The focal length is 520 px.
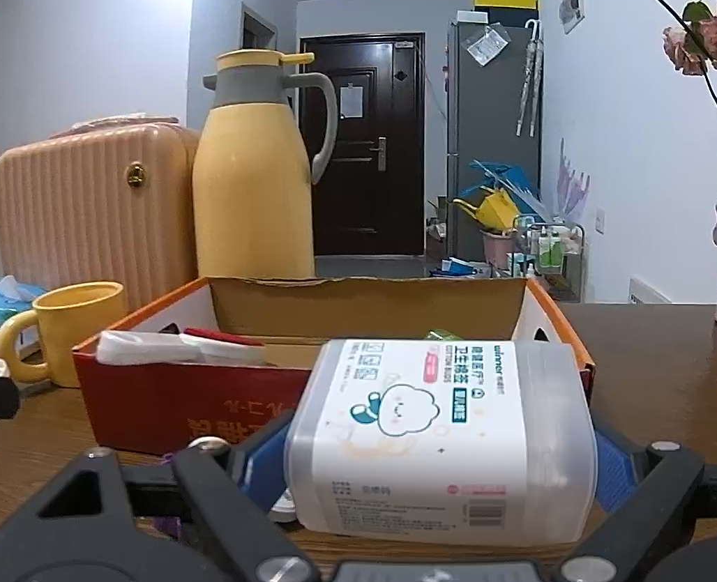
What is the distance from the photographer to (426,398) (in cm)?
13.0

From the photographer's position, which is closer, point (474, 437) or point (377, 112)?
point (474, 437)

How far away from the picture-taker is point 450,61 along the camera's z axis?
289.8cm

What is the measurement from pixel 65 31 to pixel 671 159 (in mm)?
3375

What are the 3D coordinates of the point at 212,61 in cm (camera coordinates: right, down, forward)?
(-94.9, -140.8, 292.7)

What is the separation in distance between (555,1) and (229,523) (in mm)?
2925

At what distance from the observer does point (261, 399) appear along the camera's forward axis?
290 mm

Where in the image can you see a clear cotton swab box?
[441,439]

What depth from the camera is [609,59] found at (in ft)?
5.20

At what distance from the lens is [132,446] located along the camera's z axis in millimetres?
322

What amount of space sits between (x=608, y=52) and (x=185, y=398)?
1.88m

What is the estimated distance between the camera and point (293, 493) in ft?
0.39

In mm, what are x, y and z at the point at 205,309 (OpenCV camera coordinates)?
(-156, 19, 513)

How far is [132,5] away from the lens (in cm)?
254.7

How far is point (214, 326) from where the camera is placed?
530 mm

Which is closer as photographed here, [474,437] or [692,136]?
[474,437]

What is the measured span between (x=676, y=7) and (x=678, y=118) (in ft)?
1.02

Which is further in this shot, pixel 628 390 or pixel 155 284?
pixel 155 284
